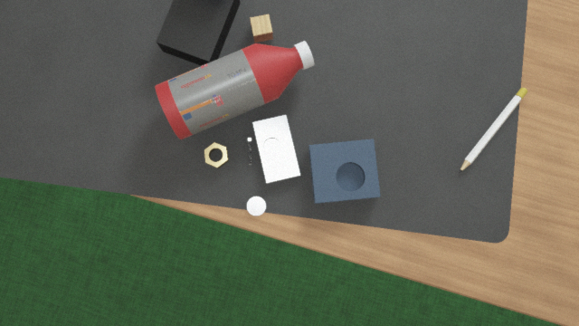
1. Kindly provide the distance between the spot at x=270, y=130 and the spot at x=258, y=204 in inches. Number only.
3.5
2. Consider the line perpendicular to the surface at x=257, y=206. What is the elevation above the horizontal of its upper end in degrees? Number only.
90
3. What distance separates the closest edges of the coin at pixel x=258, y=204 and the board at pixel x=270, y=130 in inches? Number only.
0.7
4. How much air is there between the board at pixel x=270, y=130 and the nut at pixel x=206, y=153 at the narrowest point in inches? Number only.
1.4
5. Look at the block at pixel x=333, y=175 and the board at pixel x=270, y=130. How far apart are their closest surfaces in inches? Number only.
0.5
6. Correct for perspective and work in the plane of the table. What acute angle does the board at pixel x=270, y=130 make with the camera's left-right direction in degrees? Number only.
77
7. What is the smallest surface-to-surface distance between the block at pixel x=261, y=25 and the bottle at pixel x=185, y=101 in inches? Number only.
0.7
